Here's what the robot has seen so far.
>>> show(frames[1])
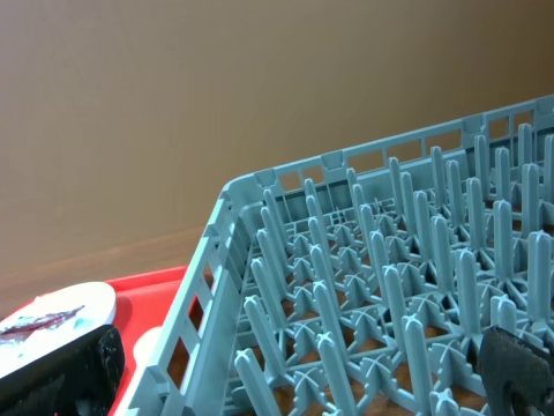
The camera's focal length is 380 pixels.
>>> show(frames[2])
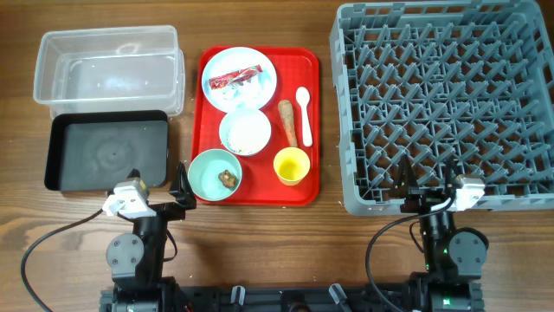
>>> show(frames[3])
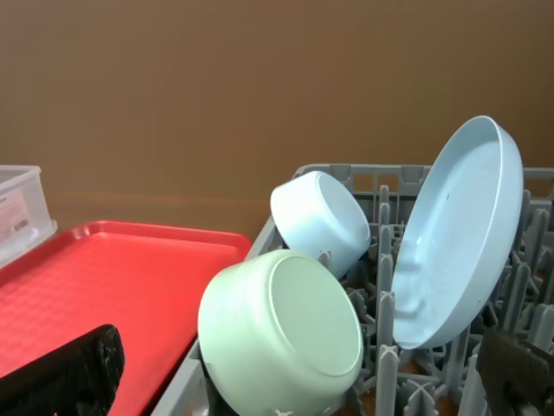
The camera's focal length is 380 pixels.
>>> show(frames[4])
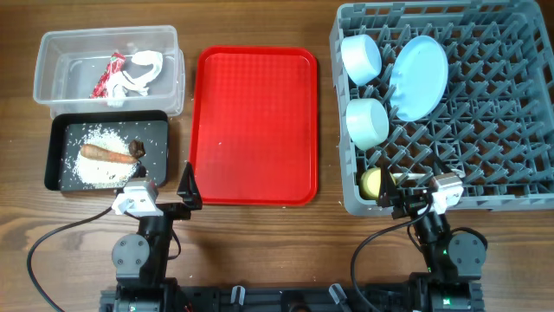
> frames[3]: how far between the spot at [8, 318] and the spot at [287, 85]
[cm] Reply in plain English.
A string stretched from the spot at [8, 318] to the spot at [287, 85] would measure 46.1 centimetres.
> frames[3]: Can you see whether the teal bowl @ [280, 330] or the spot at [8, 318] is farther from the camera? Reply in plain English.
When the teal bowl @ [280, 330] and the spot at [8, 318] are compared by camera distance, the farther is the spot at [8, 318].
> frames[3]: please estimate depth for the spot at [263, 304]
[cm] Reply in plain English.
The spot at [263, 304] appears at a camera distance of 21.8 centimetres.
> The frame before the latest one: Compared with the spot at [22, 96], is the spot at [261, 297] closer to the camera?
Yes
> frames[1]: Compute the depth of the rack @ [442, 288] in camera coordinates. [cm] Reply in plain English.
The distance from the camera to the rack @ [442, 288] is 33.1 centimetres.
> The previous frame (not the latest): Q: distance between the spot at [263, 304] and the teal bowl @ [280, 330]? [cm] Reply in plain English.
The 3D distance between the spot at [263, 304] and the teal bowl @ [280, 330] comes to 1.8 centimetres.
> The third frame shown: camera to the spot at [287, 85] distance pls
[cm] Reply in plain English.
The spot at [287, 85] sits 57.6 centimetres from the camera.
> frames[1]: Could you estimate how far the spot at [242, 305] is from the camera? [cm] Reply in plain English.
The distance between the lens and the spot at [242, 305] is 40.5 centimetres.
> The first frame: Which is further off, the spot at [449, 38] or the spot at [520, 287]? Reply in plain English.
Of the spot at [449, 38] and the spot at [520, 287], the camera is farther from the spot at [449, 38].
